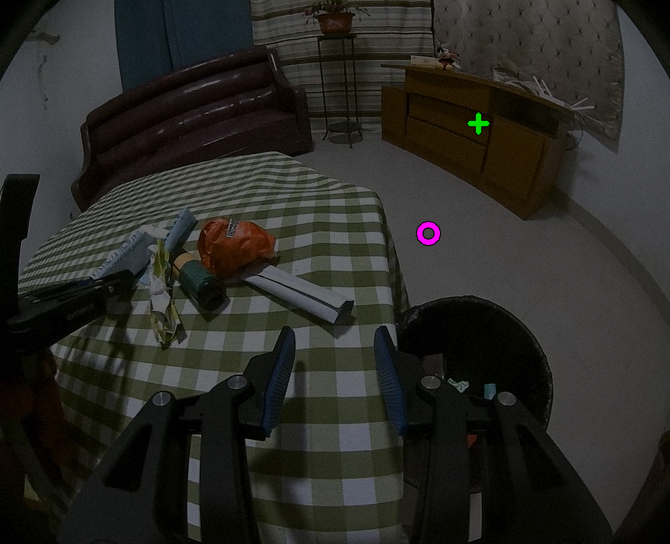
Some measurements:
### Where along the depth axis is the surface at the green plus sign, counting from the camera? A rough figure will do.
105 cm.

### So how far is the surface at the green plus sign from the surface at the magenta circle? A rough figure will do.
71 cm.

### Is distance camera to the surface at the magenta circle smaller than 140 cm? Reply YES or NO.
YES.

